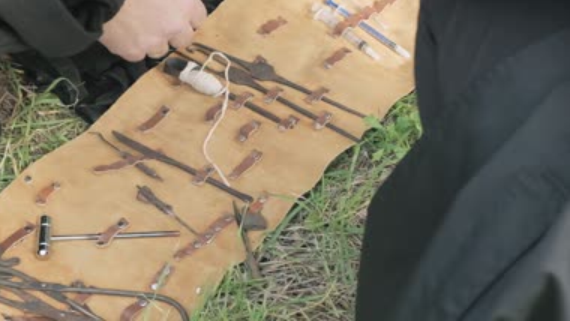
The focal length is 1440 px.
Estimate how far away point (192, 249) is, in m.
1.290
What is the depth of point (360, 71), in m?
1.452
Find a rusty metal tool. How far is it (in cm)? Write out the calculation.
Position in the image: (260, 87)
Edge pixels: (176, 51), (359, 140)
Size in pixels = sqrt((359 - 176)^2 + (140 - 51)^2) = 203 px
Physical size ≈ 20.1 cm
Distance = focal length * physical size / size in pixels = 1440 * 20.1 / 203 = 142.6 cm
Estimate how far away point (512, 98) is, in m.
0.946
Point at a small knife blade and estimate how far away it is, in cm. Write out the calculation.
Position in the image: (177, 165)
Edge pixels: (113, 134), (252, 201)
Size in pixels = sqrt((252 - 113)^2 + (201 - 134)^2) = 154 px
Physical size ≈ 14.6 cm
Distance = focal length * physical size / size in pixels = 1440 * 14.6 / 154 = 136.5 cm
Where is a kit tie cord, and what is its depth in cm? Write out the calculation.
Position in the image: (210, 90)
Edge pixels: (209, 56), (227, 185)
Size in pixels = sqrt((227 - 209)^2 + (185 - 56)^2) = 130 px
Physical size ≈ 12.7 cm
Distance = focal length * physical size / size in pixels = 1440 * 12.7 / 130 = 140.7 cm
